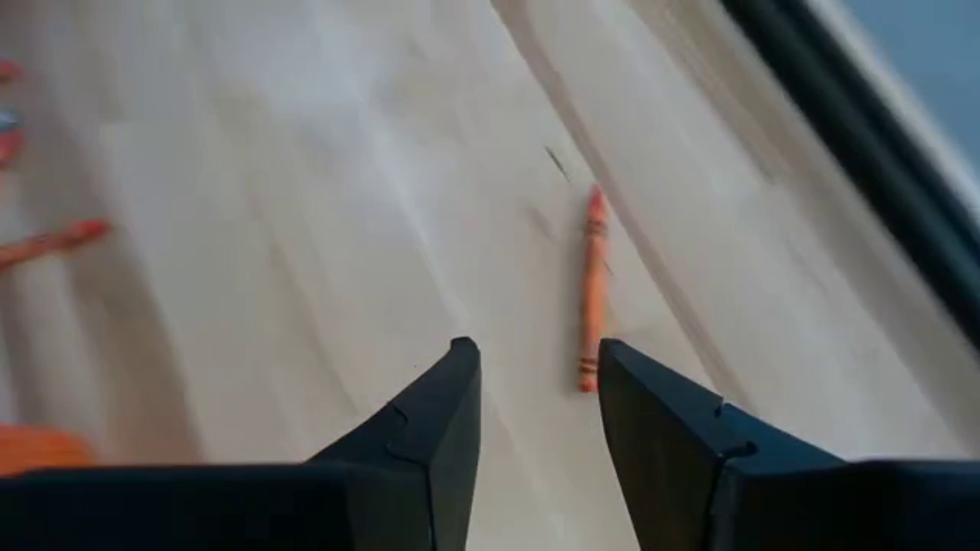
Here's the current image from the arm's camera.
- State whether the orange-red crayon seen at (593, 282) appears left or right of the gripper.
- right
- Forward gap along the approach axis between gripper tips and the orange-red crayon seen at (593, 282)?
- approx. 110 mm
